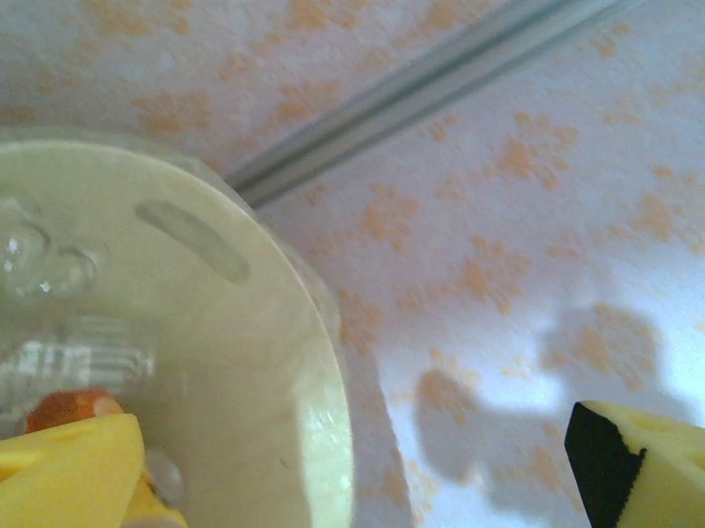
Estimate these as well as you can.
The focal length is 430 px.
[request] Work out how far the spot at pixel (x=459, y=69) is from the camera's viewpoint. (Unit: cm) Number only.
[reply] 30.2
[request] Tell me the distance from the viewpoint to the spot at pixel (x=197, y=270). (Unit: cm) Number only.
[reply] 30.9
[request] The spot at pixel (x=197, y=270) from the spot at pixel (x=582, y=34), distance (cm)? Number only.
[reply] 30.8
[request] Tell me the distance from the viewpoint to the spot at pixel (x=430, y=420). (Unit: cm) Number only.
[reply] 34.6
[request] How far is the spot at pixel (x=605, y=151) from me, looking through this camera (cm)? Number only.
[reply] 28.5
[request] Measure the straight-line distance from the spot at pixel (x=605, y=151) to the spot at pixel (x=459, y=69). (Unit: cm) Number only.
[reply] 11.2
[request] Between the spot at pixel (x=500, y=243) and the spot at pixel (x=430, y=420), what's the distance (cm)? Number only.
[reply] 15.1
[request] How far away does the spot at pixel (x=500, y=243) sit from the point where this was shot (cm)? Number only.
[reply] 31.8
